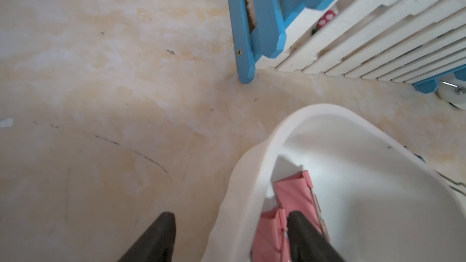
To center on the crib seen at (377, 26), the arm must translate right.
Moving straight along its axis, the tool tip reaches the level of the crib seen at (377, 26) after 3 inches.
